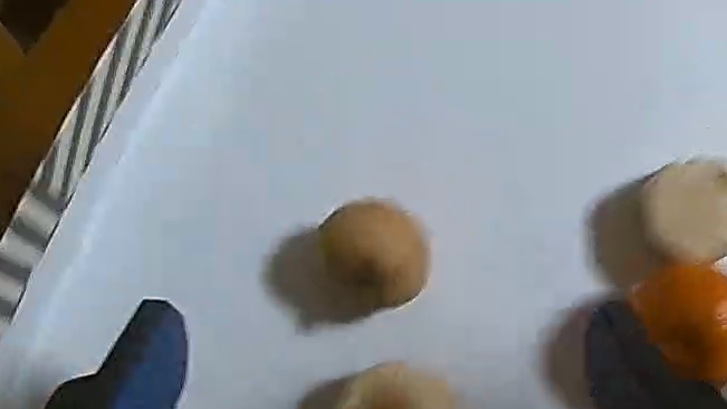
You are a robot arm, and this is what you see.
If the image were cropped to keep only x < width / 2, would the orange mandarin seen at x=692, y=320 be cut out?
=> yes
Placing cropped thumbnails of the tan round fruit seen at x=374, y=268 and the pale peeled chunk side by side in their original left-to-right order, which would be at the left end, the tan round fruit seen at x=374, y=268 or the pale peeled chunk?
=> the tan round fruit
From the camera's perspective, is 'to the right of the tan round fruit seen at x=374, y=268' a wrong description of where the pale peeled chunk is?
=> no
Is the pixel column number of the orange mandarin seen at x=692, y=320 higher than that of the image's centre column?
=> yes
